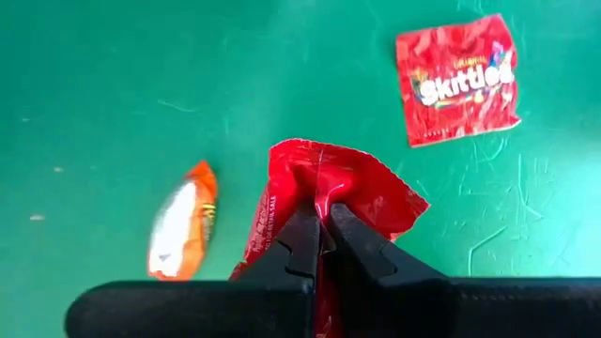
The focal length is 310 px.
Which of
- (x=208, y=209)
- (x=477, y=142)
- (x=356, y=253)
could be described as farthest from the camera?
(x=477, y=142)

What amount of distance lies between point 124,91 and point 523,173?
0.280 metres

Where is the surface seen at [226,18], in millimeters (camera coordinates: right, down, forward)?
(-47, -97, 198)

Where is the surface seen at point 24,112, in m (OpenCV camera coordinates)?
(-0.175, -0.035, 0.193)

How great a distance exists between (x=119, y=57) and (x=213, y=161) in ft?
0.294

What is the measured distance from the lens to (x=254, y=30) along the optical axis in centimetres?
19.9

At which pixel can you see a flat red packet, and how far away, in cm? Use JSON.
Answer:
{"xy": [458, 77], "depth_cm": 19.9}

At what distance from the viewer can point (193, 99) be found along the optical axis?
0.654 ft

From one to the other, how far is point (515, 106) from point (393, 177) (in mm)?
168

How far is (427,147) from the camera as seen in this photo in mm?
211

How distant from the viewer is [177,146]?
0.200 metres

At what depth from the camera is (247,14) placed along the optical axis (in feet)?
0.651

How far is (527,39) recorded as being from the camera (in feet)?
0.692

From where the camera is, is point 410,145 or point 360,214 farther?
point 410,145

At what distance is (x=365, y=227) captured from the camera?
0.274 ft

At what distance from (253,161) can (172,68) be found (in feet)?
0.261

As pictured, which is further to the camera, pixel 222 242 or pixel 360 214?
pixel 222 242

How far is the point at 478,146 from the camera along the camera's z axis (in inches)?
8.42
